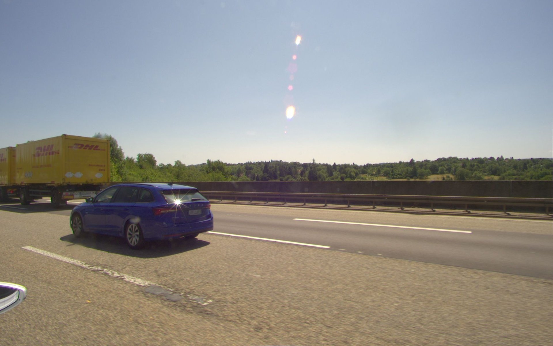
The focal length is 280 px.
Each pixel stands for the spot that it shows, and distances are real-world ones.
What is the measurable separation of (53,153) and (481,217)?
22.1 metres

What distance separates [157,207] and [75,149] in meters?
13.7

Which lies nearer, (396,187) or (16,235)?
(16,235)

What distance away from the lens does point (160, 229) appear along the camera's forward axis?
5922 mm

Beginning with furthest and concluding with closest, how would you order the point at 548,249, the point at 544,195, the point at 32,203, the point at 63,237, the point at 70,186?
the point at 32,203
the point at 70,186
the point at 544,195
the point at 63,237
the point at 548,249

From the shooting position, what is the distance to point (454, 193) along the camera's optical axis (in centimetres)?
1349

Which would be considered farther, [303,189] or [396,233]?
[303,189]

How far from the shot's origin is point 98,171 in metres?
17.2

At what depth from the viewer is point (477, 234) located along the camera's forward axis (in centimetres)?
812

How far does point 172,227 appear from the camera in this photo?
5849 millimetres

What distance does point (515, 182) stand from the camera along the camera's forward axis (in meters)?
12.3

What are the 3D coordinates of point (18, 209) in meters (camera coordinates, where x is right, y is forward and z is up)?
(-14.04, 15.35, -1.65)

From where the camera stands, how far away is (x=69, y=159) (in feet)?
52.3

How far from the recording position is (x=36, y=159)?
17885 millimetres

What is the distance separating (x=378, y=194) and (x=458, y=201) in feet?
12.6

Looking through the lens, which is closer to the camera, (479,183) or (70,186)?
(479,183)

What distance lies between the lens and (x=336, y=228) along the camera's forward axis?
923 centimetres

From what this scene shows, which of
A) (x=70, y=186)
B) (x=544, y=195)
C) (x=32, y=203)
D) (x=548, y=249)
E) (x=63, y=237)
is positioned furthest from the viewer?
(x=32, y=203)

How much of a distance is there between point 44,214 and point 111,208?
31.5 ft

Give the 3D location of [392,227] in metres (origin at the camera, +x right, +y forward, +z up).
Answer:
(3.99, 9.74, -1.61)

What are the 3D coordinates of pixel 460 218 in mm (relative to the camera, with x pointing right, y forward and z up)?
(7413, 11392, -1565)

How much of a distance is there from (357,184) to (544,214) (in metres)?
7.78

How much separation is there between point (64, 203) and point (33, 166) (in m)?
4.48
